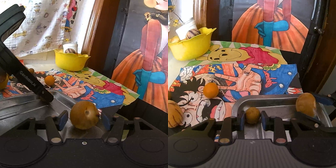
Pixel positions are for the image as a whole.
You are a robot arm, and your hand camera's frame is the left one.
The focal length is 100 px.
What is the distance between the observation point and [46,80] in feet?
0.976

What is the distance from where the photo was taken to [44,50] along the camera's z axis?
0.505 meters

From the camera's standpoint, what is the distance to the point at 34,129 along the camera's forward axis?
63 millimetres

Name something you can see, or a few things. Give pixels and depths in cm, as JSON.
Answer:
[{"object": "tray", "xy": [12, 103], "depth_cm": 16.5}, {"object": "larger golden-brown fruit", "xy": [84, 115], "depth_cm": 12.3}]

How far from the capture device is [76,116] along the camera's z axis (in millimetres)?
123

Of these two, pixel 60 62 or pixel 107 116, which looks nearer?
pixel 107 116

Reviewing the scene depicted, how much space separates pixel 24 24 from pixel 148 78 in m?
0.823

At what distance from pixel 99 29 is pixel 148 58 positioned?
1.306 ft

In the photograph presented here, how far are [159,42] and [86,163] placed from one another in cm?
76.7

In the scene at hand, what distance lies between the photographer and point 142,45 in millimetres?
571

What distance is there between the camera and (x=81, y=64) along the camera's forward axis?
0.508m

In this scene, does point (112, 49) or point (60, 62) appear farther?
point (112, 49)

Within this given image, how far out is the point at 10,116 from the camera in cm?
13.5

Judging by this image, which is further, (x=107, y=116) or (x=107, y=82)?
(x=107, y=82)

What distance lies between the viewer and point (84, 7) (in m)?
0.563

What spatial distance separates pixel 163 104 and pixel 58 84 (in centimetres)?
69.9

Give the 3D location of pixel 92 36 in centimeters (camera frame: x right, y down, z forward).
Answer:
(5.4, -31.7, 58.6)

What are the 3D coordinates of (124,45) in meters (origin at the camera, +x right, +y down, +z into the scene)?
(0.312, -0.299, 0.659)
